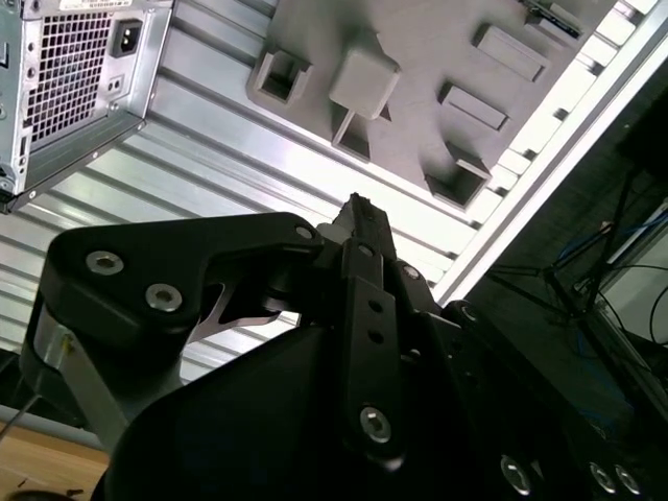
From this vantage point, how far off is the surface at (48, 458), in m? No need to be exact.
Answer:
Roughly 0.84 meters.
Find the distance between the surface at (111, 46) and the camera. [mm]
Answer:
274 millimeters, roughly.
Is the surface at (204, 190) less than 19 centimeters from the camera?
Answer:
no
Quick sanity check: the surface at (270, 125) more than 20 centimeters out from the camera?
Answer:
yes
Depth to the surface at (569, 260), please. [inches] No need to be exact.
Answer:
Around 49 inches.
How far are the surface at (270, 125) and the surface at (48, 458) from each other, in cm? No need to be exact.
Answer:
About 90 centimeters apart.
